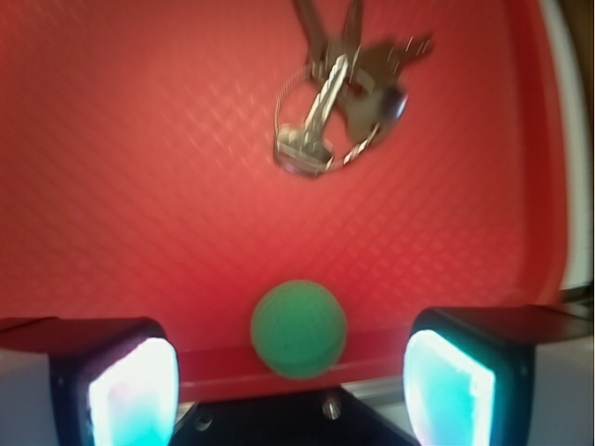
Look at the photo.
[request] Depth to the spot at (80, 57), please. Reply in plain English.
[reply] Close to 144 millimeters.
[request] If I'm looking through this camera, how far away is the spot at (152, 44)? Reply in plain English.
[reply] Somewhere near 147 millimeters.
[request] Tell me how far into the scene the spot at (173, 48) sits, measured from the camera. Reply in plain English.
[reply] It's about 149 millimeters away.
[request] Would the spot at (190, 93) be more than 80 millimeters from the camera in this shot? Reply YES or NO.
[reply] YES
